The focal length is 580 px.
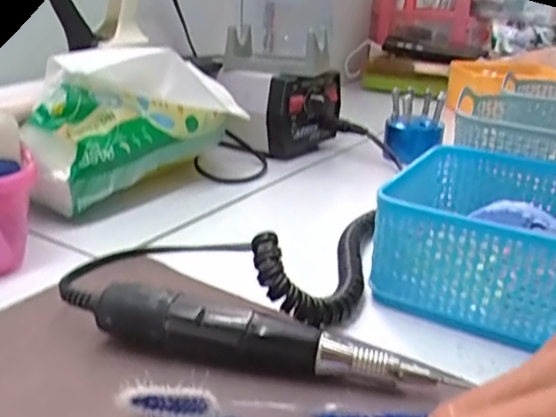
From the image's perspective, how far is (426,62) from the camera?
2.962 ft

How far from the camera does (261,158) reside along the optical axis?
56.5 centimetres

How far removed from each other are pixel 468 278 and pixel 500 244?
0.027m

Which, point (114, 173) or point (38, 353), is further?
point (114, 173)

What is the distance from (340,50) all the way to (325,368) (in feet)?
3.059

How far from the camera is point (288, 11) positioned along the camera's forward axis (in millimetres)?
696

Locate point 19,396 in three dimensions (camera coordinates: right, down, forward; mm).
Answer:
(-110, 80, 249)

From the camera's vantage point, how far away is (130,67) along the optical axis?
0.430 metres

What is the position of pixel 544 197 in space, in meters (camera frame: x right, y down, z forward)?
(0.177, -0.007, 0.388)

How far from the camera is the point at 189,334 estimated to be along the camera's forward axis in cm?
26.2

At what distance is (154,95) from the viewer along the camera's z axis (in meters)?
0.447

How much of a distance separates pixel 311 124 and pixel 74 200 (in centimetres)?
27.3

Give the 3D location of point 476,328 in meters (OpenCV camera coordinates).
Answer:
(0.103, 0.062, 0.303)

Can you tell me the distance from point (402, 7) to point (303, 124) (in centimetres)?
64.9

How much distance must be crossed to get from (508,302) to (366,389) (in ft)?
0.294

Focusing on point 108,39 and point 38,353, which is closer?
point 38,353

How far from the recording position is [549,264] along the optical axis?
0.272 meters

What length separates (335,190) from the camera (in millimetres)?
618

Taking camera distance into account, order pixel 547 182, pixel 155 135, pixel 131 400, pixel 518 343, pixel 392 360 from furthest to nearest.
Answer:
pixel 155 135, pixel 547 182, pixel 518 343, pixel 392 360, pixel 131 400

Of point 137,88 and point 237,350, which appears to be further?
point 137,88

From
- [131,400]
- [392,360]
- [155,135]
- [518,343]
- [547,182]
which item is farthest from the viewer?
[155,135]

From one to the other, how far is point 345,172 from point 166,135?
0.713 feet

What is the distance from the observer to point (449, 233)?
0.961 ft
